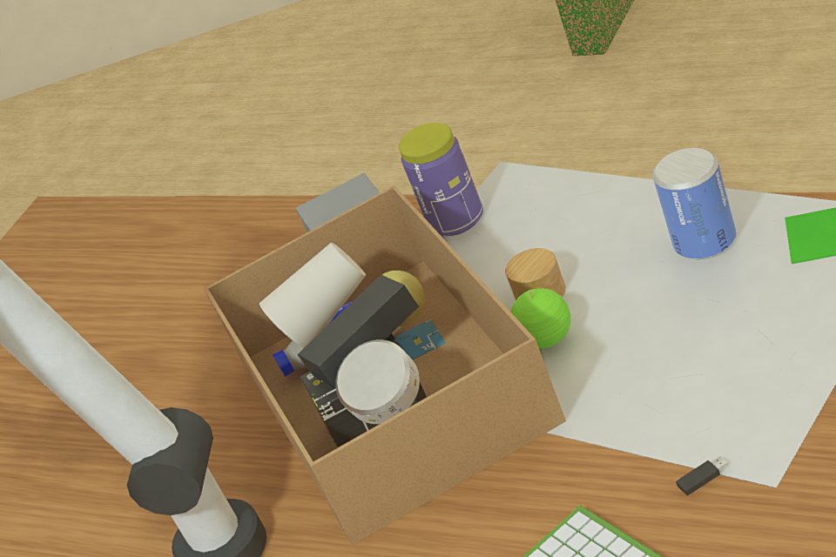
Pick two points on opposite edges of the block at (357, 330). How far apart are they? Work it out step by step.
Real span ≈ 13.8 cm
Edge pixels: (312, 374), (404, 286)
Apparent span = √((404 − 312)² + (374 − 286)²) = 127 px
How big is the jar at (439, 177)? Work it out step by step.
Real span ≈ 14.3 cm
Edge pixels: (419, 126), (462, 232)
Apparent span = √((462 − 419)² + (232 − 126)²) = 114 px
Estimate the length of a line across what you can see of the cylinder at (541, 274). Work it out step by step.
Real span ≈ 6.0 cm
Edge pixels: (510, 285), (559, 268)
Apparent span = √((559 − 510)² + (285 − 268)²) = 52 px
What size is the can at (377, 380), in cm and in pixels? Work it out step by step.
Real span ≈ 8.3 cm
Edge pixels: (348, 410), (405, 353)
Apparent span = √((405 − 348)² + (410 − 353)²) = 81 px
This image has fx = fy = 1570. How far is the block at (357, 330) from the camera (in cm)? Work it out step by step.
Depth = focal length × real span ÷ apparent span = 1570 × 13.8 ÷ 127 = 170.6 cm
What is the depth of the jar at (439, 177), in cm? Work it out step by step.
Depth = focal length × real span ÷ apparent span = 1570 × 14.3 ÷ 114 = 196.9 cm
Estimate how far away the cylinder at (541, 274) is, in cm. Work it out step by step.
Depth = focal length × real span ÷ apparent span = 1570 × 6.0 ÷ 52 = 181.2 cm
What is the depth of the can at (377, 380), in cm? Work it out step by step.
Depth = focal length × real span ÷ apparent span = 1570 × 8.3 ÷ 81 = 160.9 cm
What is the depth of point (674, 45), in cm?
349.4
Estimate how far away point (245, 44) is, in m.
4.190
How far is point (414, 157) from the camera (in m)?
1.919
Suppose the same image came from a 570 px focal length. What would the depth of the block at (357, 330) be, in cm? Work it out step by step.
Depth = focal length × real span ÷ apparent span = 570 × 13.8 ÷ 127 = 61.9 cm
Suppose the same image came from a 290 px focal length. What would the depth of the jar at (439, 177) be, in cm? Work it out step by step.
Depth = focal length × real span ÷ apparent span = 290 × 14.3 ÷ 114 = 36.4 cm
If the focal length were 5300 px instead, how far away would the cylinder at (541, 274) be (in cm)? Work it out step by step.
Depth = focal length × real span ÷ apparent span = 5300 × 6.0 ÷ 52 = 611.5 cm
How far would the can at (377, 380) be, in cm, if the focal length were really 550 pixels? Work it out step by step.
Depth = focal length × real span ÷ apparent span = 550 × 8.3 ÷ 81 = 56.4 cm
